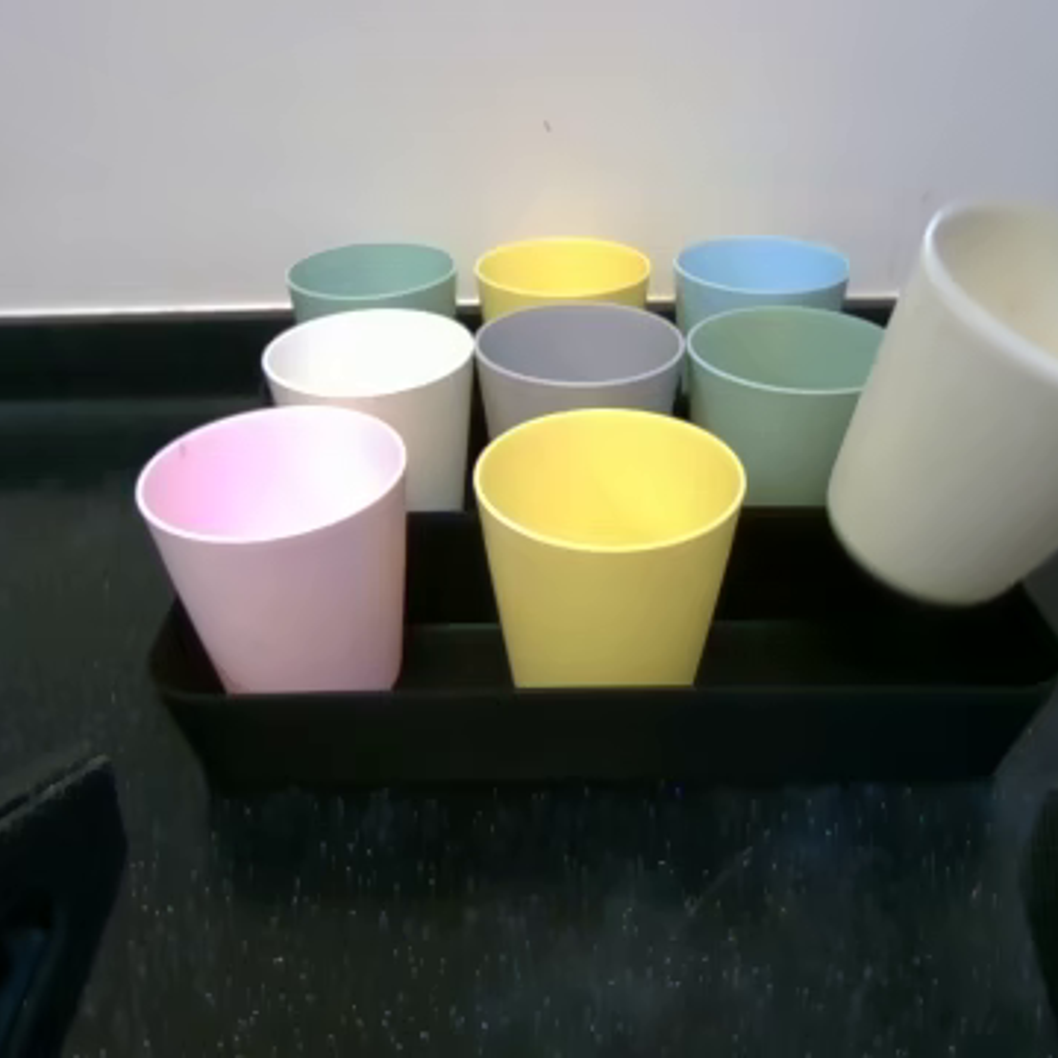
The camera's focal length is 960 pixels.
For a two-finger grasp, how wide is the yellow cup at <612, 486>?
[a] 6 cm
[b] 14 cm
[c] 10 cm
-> [a]
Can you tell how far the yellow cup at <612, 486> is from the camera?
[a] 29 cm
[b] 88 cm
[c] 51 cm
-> [a]
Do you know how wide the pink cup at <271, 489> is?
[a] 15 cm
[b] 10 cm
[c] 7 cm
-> [c]
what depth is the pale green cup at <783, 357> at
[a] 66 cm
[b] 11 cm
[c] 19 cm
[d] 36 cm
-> [d]
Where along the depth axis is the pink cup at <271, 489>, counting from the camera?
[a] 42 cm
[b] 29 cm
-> [b]
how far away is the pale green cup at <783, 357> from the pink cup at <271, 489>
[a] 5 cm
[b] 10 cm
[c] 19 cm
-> [c]
